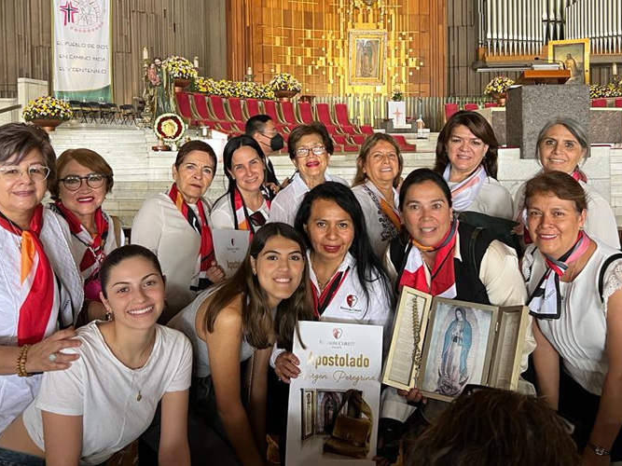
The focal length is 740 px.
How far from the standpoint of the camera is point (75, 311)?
8.21 ft

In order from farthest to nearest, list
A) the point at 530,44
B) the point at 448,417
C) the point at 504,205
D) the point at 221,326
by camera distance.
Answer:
the point at 530,44, the point at 504,205, the point at 221,326, the point at 448,417

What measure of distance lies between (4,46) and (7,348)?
13.6 metres

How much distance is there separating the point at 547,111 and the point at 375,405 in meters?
4.29

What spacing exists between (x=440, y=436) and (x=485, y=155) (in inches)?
98.5

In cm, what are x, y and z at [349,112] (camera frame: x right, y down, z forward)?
(81, -256, 1573)

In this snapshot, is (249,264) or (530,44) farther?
(530,44)

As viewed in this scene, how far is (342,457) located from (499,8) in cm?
1502

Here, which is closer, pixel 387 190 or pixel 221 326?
pixel 221 326

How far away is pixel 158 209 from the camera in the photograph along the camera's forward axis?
3434 mm

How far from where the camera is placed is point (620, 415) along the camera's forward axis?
2.58 metres

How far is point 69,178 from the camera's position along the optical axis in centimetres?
292

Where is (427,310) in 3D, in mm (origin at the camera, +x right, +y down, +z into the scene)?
(401, 268, 2560)

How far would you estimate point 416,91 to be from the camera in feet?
53.8

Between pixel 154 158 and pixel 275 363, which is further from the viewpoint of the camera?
pixel 154 158

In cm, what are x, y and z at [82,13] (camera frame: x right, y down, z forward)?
(-431, -415, 1385)

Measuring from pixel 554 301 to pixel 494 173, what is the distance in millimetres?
1038

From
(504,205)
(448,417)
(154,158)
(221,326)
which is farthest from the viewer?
(154,158)

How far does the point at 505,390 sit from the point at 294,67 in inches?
593

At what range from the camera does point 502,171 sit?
6009mm

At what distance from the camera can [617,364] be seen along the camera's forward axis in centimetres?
254

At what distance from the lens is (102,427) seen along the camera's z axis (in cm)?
213

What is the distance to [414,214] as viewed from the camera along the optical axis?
2.72m
